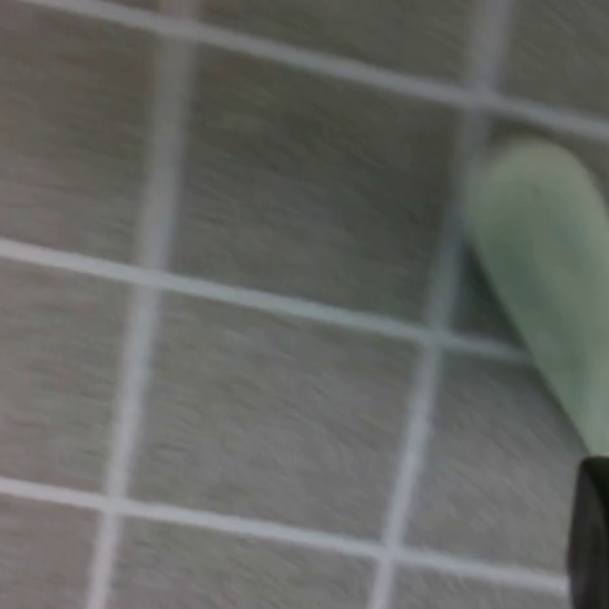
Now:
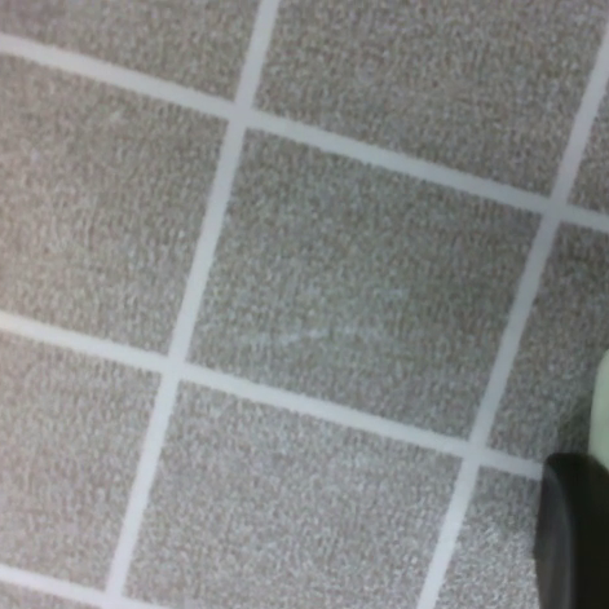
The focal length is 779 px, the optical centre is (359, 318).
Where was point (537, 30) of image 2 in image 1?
out of view
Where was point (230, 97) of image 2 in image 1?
out of view
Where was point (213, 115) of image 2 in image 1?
out of view
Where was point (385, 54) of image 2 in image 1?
out of view
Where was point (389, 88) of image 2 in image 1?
out of view
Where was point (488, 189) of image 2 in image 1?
out of view
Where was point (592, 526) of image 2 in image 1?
on the gripper
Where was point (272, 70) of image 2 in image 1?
out of view
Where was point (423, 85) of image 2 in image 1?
out of view
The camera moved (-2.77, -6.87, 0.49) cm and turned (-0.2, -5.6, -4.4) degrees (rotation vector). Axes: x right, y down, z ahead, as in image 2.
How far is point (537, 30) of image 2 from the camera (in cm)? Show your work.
Match in image 1: out of view, so can't triangulate
Depth: about 12.7 cm
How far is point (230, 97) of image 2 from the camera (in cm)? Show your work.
Match in image 1: out of view, so can't triangulate
Depth: about 12.7 cm
